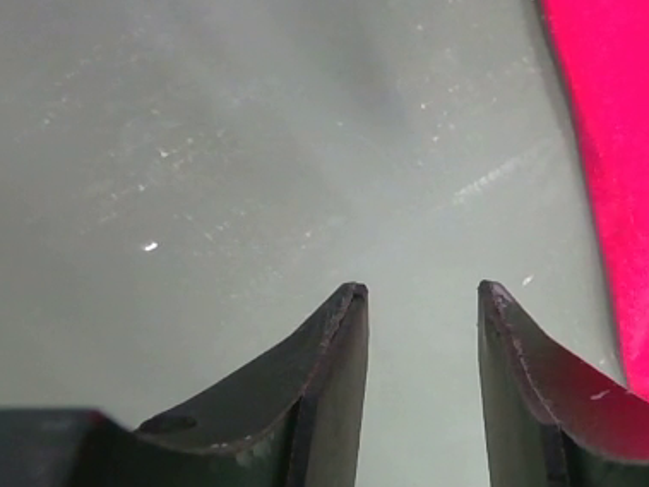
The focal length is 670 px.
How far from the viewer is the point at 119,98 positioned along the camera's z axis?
182 mm

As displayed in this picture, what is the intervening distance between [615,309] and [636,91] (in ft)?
0.264

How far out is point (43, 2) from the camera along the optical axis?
0.553 feet

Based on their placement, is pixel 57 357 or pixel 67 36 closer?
pixel 67 36

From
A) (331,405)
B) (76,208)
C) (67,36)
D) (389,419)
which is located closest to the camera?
(331,405)

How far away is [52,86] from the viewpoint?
0.180 m

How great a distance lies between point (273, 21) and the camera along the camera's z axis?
0.173 meters

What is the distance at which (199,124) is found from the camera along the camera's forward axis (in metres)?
0.187

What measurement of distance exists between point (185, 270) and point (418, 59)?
94 mm

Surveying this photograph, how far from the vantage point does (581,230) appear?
21.1 cm

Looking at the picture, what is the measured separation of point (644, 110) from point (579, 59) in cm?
2.7

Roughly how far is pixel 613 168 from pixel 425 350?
0.088m

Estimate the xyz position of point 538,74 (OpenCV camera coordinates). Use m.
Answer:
(0.061, -0.048, 0.183)

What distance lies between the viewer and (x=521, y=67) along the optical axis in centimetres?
18.2

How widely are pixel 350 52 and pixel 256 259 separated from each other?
0.070 m

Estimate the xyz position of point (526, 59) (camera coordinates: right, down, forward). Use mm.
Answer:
(57, -52, 181)

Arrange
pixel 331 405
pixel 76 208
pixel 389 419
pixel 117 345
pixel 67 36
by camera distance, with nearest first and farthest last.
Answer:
pixel 331 405, pixel 67 36, pixel 76 208, pixel 117 345, pixel 389 419

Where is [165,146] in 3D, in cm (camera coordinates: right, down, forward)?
(-4.3, -2.7, 18.9)

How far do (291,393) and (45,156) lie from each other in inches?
5.16

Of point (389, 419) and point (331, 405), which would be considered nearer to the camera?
point (331, 405)

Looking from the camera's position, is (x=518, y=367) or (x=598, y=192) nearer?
(x=518, y=367)

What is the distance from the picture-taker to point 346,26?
0.572 feet

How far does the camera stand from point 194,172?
0.194 meters
